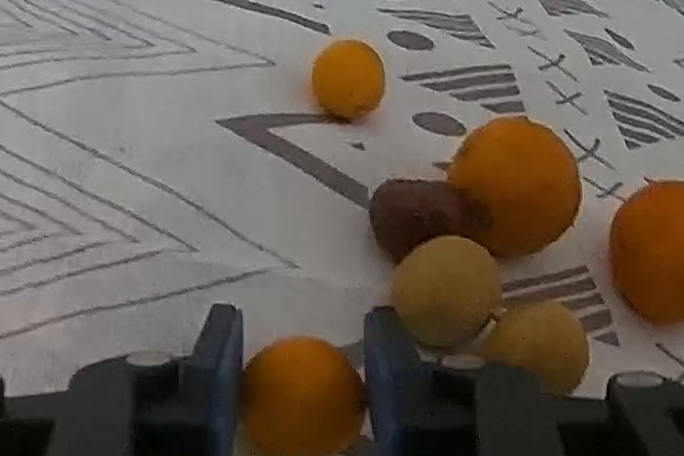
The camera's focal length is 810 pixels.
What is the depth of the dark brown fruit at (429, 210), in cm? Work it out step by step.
Actual size ≈ 2.9 cm
Edge pixels: (371, 227), (475, 198)
Size in the image = sqrt((475 - 371)^2 + (227 - 198)^2) = 108 px
Depth = focal length * actual size / size in the image = 810 * 2.9 / 108 = 21.8 cm
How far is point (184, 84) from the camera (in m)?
0.242
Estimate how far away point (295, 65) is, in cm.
26.9
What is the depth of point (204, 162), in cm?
21.7
